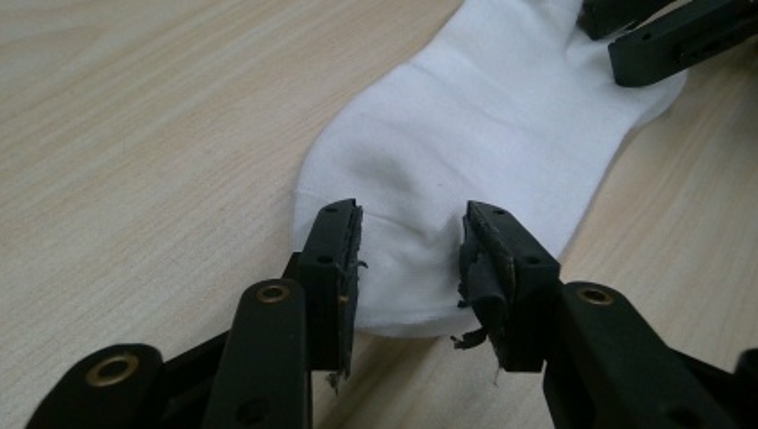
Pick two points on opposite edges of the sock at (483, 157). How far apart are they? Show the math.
Actual size: about 8.8 cm
Edges: (401, 64), (563, 248)
Size in pixels = sqrt((563 - 401)^2 + (248 - 64)^2) = 245 px
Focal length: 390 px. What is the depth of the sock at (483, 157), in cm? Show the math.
Depth = focal length * actual size / size in pixels = 390 * 8.8 / 245 = 14.0 cm
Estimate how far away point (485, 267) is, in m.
0.08
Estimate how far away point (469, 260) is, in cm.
8.9
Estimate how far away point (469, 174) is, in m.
0.12
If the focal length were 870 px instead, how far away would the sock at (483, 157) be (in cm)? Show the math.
Depth = focal length * actual size / size in pixels = 870 * 8.8 / 245 = 31.2 cm
